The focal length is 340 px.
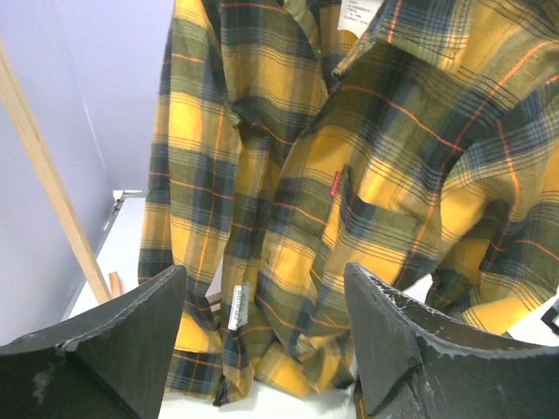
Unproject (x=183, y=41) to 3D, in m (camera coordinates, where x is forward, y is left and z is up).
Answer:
(0.274, 0.077, 0.135)

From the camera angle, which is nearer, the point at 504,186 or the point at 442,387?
the point at 442,387

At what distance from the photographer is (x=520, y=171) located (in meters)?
0.217

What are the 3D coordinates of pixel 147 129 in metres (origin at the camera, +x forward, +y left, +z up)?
(0.715, 0.277, 0.167)

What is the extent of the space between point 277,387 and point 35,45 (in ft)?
2.008

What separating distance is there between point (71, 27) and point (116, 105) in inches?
5.68

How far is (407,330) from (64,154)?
67.3cm

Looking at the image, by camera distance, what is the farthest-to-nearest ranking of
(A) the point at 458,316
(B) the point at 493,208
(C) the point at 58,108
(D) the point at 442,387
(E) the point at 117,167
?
(E) the point at 117,167, (C) the point at 58,108, (A) the point at 458,316, (B) the point at 493,208, (D) the point at 442,387

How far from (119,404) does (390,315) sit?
73mm

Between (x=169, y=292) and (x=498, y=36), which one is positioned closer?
(x=169, y=292)

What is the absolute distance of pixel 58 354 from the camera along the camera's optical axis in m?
0.062

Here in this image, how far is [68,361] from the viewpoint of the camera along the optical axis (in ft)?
0.215

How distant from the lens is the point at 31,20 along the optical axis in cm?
51.0

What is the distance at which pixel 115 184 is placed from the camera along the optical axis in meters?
0.789

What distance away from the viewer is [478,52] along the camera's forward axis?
0.679 feet

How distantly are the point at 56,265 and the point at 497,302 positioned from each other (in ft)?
2.049

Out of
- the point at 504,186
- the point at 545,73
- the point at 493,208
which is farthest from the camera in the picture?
the point at 493,208

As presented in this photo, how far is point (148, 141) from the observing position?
0.730 metres

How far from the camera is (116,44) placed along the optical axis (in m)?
0.611

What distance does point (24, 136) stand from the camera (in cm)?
26.9

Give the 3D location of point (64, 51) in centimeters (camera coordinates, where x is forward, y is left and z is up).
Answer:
(59.4, 37.6, 27.6)

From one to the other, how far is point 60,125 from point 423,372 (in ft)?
2.239

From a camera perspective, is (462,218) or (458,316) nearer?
(462,218)
